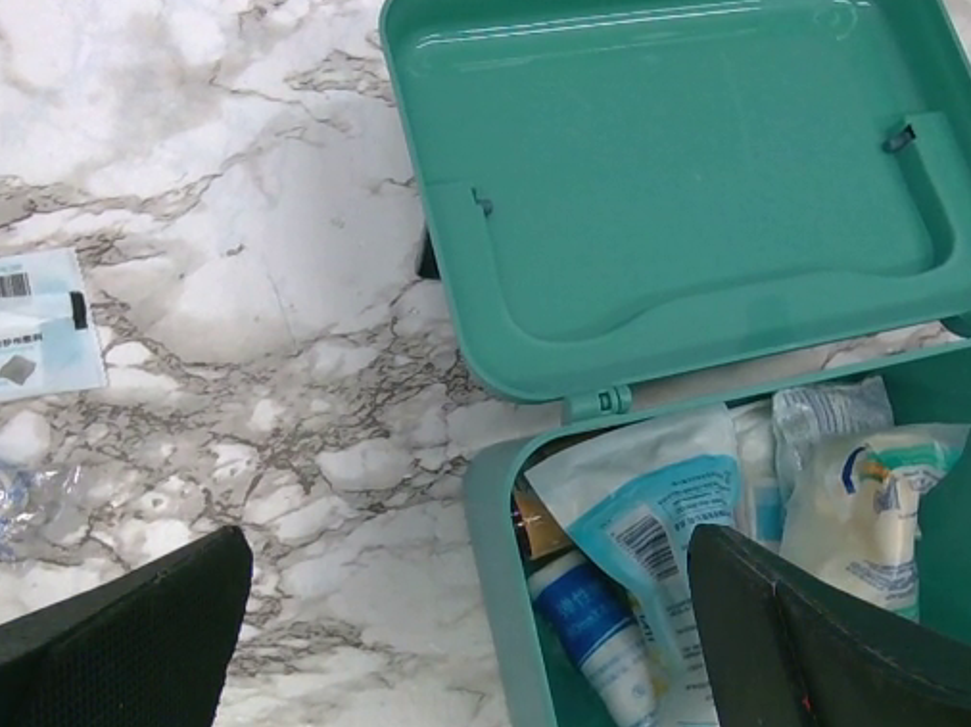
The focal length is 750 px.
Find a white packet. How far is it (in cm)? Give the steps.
Position in the image: (851, 524)
Endpoints: (796, 483), (916, 516)
Apparent size = √((916 − 796)² + (516 − 483)²) = 124 px
Real size ≈ 4.8 cm
Depth = focal length × real size / apparent size = 750 × 4.8 / 124 = 29.0 cm
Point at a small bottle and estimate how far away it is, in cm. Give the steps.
Position in the image: (599, 632)
Endpoints: (580, 670), (639, 630)
Apparent size = √((639 − 580)² + (670 − 630)²) = 71 px
Real size ≈ 2.9 cm
Depth = focal length × real size / apparent size = 750 × 2.9 / 71 = 30.6 cm
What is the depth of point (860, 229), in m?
0.285
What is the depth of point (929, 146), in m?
0.287
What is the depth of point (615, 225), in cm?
27.0
